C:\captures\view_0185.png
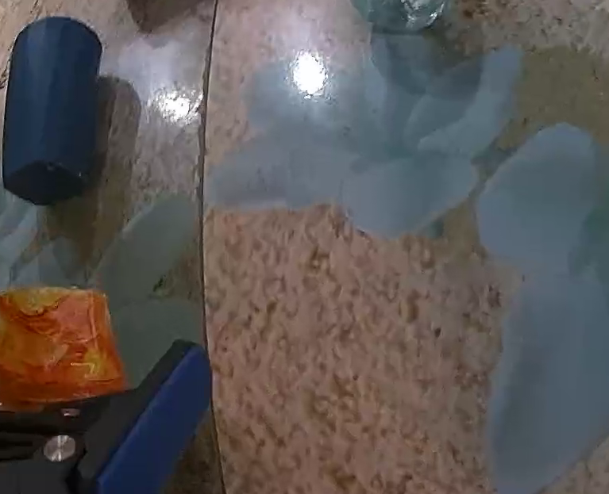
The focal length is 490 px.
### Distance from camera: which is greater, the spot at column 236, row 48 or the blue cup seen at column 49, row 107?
spot at column 236, row 48

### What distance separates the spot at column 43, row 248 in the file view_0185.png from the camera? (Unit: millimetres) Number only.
304

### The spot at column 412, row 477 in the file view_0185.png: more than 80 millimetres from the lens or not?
Yes

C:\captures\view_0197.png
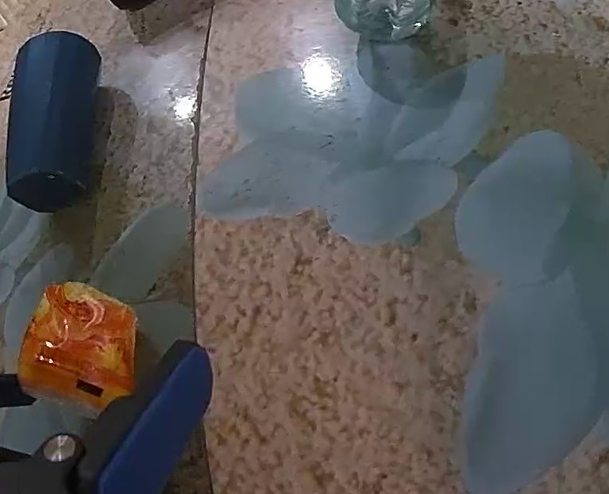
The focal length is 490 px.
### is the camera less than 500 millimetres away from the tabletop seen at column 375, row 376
Yes

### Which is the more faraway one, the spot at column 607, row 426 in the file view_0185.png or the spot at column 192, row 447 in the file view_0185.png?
spot at column 192, row 447 in the file view_0185.png

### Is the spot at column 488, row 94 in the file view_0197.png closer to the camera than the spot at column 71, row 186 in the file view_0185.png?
Yes

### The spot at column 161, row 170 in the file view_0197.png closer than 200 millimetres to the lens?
No

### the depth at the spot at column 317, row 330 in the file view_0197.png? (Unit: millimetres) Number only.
241

